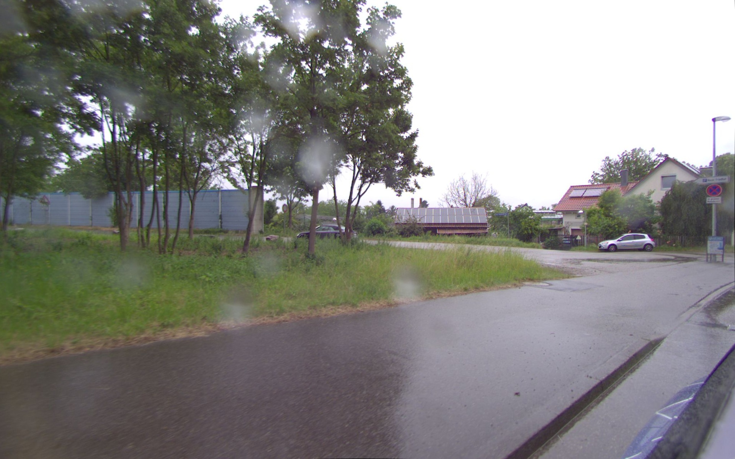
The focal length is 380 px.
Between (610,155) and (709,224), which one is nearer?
(709,224)

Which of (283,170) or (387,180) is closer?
(387,180)

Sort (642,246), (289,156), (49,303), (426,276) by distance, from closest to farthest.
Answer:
(49,303)
(426,276)
(642,246)
(289,156)

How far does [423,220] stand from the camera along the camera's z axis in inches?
1661

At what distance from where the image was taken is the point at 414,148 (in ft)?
62.0

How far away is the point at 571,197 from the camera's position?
4526 cm

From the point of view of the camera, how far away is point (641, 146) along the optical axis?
2921 inches

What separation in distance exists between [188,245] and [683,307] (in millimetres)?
21392

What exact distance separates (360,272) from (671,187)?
40850mm

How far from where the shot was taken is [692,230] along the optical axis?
32.9 meters

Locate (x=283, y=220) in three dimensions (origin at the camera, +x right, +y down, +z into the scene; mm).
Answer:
(-9547, -564, 45848)

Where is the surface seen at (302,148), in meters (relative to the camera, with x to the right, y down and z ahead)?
(-1.94, -2.40, 12.41)

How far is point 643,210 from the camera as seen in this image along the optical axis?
34.8m

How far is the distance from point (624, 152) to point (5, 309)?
92.1 m

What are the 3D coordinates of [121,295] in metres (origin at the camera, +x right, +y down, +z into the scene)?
(-3.50, 0.99, 5.53)

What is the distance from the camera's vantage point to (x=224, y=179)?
26.8 m

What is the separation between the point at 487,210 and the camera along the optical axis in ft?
140

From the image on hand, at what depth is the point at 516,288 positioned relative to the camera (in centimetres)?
871

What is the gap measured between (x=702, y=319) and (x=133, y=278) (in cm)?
2563

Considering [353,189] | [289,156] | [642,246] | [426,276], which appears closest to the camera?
[426,276]

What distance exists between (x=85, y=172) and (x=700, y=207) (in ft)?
209

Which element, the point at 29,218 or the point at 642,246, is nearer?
the point at 642,246

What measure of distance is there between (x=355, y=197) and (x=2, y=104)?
49.5 ft
